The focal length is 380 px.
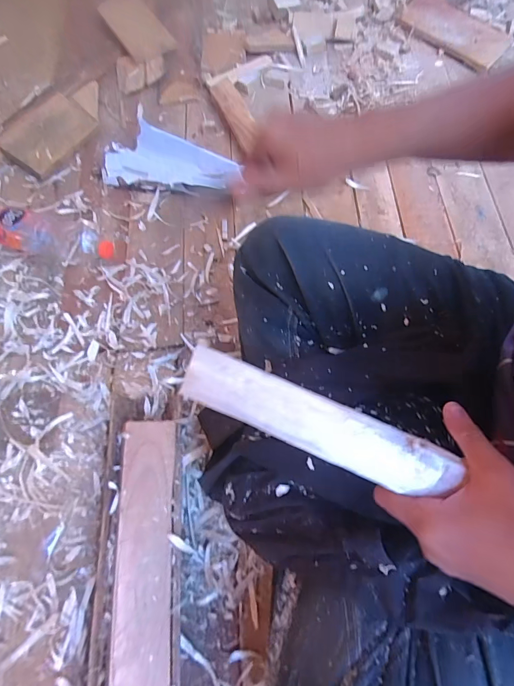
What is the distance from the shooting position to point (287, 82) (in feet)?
2.433

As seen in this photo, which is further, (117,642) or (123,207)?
(123,207)

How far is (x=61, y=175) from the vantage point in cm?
69.6

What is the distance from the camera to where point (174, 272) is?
0.634m

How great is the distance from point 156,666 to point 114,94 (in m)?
0.915

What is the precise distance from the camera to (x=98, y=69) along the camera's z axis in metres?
0.763

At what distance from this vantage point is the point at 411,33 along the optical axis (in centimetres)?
76.9

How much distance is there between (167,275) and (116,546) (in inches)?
15.07

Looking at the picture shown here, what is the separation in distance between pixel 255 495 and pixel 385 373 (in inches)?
6.70

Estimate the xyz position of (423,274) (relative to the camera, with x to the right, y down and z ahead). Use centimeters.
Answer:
(18.5, -7.7, 39.9)

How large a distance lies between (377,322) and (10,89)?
90.5 cm

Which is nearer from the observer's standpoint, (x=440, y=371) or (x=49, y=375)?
(x=440, y=371)

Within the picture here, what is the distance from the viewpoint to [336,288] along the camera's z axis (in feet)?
1.274

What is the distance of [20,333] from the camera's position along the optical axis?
23.77 inches

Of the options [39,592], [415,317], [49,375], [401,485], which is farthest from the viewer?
[49,375]

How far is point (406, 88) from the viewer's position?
2.400 ft

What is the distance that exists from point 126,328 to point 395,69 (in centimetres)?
77.2

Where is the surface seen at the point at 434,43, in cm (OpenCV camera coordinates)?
(39.9, -67.3, 77.0)

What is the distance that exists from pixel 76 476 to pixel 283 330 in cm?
35.1

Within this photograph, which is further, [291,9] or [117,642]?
[291,9]

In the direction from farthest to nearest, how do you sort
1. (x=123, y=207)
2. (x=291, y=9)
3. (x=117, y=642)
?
(x=291, y=9) → (x=123, y=207) → (x=117, y=642)

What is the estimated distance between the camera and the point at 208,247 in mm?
640

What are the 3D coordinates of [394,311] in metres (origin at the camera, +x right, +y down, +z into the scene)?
(0.146, -0.034, 0.385)
